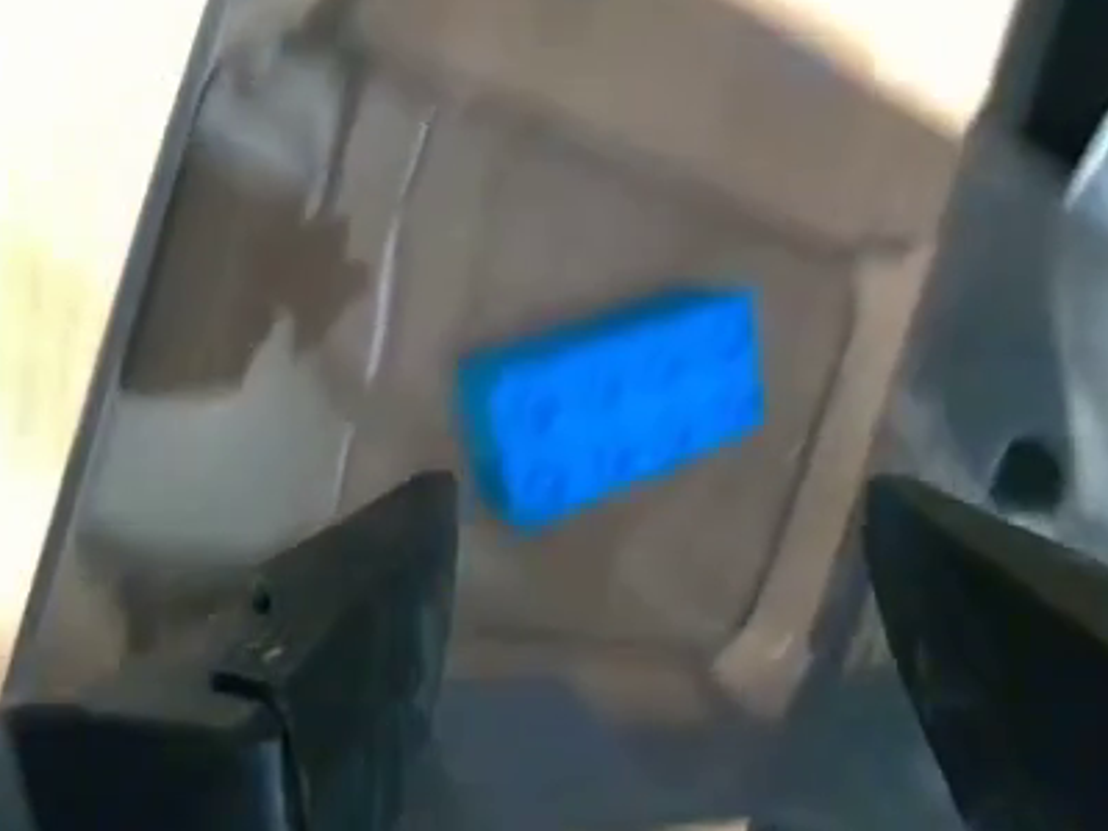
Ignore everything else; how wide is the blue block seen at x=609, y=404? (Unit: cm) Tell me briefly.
I'd say 4.0 cm.
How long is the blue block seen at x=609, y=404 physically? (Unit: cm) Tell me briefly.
Approximately 7.4 cm.
